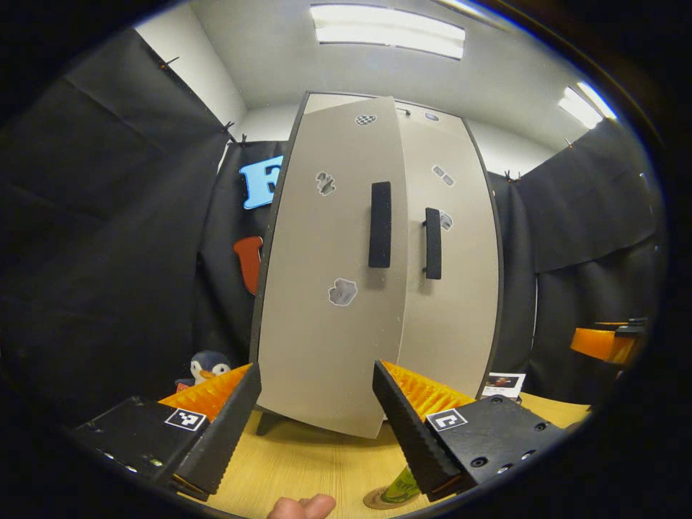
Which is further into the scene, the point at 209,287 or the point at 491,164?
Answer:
the point at 491,164
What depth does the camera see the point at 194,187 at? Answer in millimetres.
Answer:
868 millimetres
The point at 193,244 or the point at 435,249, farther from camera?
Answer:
the point at 193,244
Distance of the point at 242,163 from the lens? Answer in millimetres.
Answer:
1153 millimetres
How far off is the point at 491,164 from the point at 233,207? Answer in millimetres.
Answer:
2074 millimetres
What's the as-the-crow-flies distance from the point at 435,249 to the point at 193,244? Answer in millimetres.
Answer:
1012 millimetres
